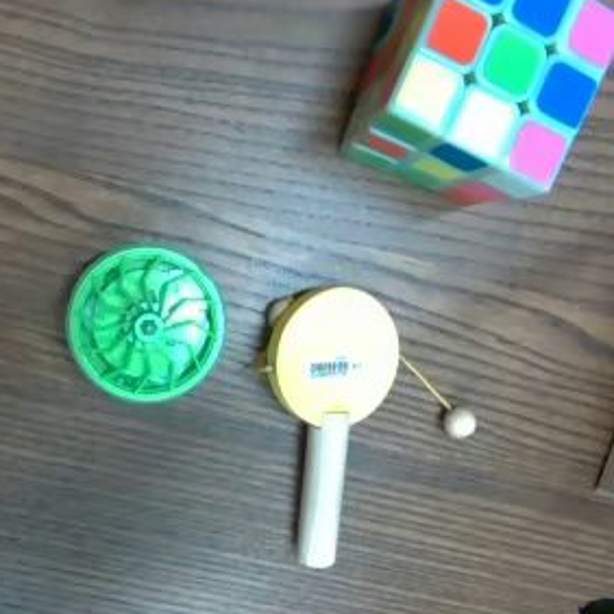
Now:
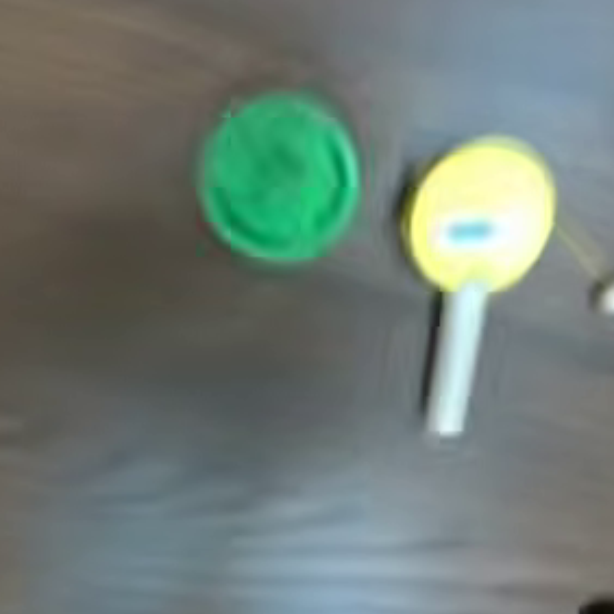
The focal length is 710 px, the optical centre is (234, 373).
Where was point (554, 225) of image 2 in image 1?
[400, 359]
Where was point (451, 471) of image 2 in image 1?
[321, 600]
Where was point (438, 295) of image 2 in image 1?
[303, 428]
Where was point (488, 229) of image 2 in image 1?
[345, 366]
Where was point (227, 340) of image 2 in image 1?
[94, 482]
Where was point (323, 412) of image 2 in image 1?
[196, 551]
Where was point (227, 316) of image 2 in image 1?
[94, 458]
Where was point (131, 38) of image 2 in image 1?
out of view
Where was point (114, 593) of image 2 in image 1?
out of view
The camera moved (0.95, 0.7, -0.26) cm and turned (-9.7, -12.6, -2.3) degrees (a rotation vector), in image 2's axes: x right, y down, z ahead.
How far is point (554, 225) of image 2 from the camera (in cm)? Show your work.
In image 1: (400, 359)
Lens distortion: small
Corrected for the turn = (400, 359) rotated by (9.7, 12.6, 2.3) degrees = (585, 241)
Disparity in x = 585 - 554 = 31 px
Pixels from centre = 585 - 234 = 351 px
Depth = (focal length · move right - pixels from centre · move ahead) / disparity = (710 · 0.95 - 351 · (-0.26)) / 31 = (674.5 - (-91.26)) / 31 = 765.76 / 31 = 24.7 cm
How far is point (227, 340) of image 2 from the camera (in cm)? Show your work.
In image 1: (94, 482)
Lens distortion: small
Corrected for the turn = (94, 482) rotated by (9.7, 12.6, 2.3) degrees = (251, 357)
Disparity in x = 251 - 227 = 24 px
Pixels from centre = 251 - 234 = 17 px
Depth = (focal length · move right - pixels from centre · move ahead) / disparity = (710 · 0.95 - 17 · (-0.26)) / 24 = (674.5 - (-4.42)) / 24 = 678.92 / 24 = 28.3 cm
